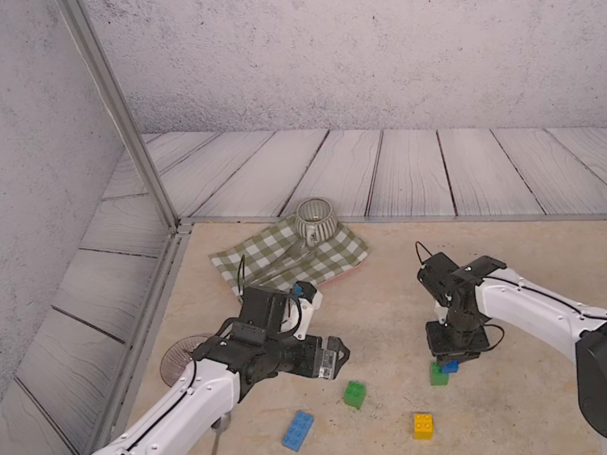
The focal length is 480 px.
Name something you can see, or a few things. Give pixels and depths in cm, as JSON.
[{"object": "striped ceramic cup", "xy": [316, 222], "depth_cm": 113.1}, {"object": "green lego brick loose", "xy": [354, 392], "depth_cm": 90.0}, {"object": "yellow lego brick", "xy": [423, 424], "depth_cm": 85.5}]
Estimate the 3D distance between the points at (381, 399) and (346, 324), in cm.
18.6
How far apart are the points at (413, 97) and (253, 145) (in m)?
0.379
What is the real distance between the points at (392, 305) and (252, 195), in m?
0.467
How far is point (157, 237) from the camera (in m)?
1.229
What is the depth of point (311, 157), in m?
1.134
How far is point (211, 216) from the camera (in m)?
1.269
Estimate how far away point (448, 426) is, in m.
0.892
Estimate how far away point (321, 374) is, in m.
0.761
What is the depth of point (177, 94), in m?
1.012
